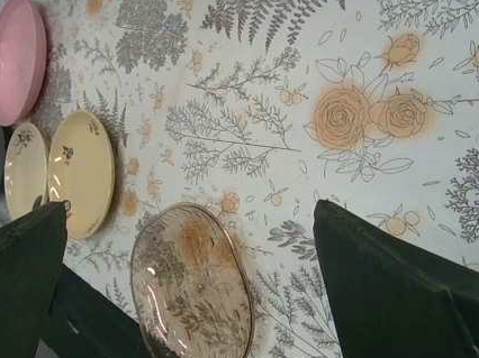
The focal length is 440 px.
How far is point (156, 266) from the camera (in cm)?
42.7
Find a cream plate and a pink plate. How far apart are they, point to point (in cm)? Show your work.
Cream plate: pixel (82, 154), depth ≈ 53.8 cm
Pink plate: pixel (17, 49), depth ≈ 71.3 cm
Difference in the image plane ≈ 22.6 cm
Depth difference = 71.3 − 53.8 = 17.5 cm
Total distance = √(difference in the image plane² + depth difference²) = √(22.6² + 17.5²) = 28.6 cm
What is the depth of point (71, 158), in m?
0.558
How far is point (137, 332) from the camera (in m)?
0.448
